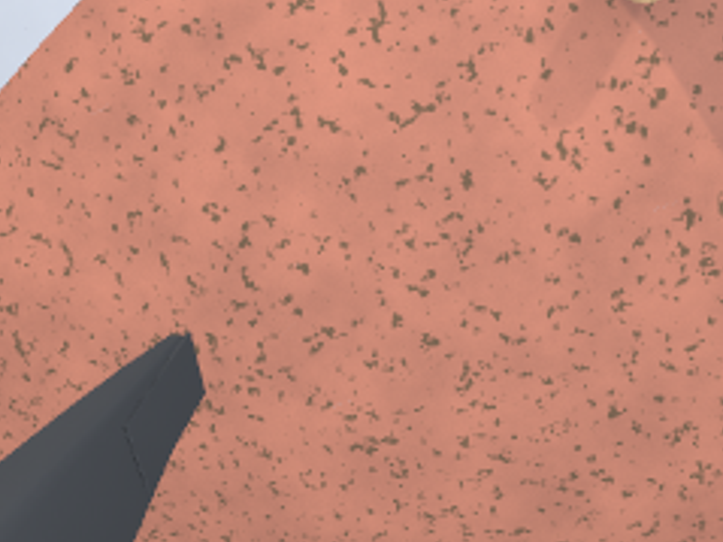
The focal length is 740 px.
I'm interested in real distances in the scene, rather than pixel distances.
| distance from the spot at pixel [300, 534] to the spot at pixel [331, 528] | 0.02 m. |
| estimated depth of the spot at pixel [709, 207] | 0.33 m. |
| the spot at pixel [331, 528] camera distance | 0.47 m. |
| distance camera to the spot at pixel [104, 43] | 0.36 m. |
| distance camera to the spot at pixel [267, 501] | 0.47 m. |
| the spot at pixel [267, 501] distance from the spot at pixel [709, 207] | 0.32 m. |
| measured depth of the spot at pixel [300, 534] | 0.47 m. |
